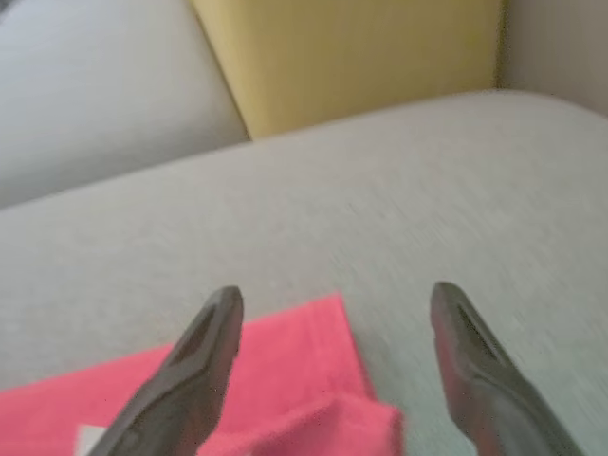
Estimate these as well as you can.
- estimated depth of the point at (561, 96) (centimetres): 50.6
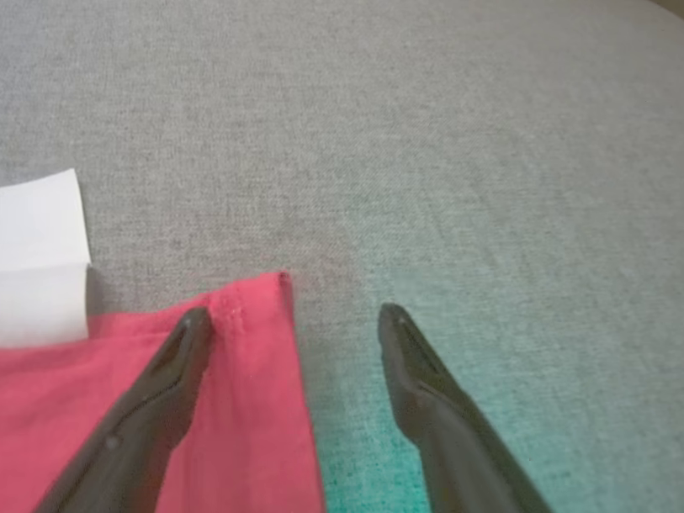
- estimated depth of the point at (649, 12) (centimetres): 27.6
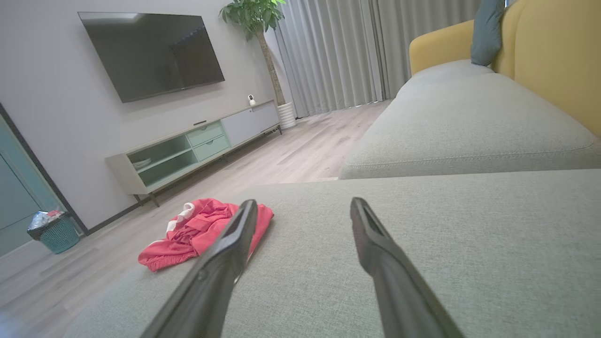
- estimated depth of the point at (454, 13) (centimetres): 270.2
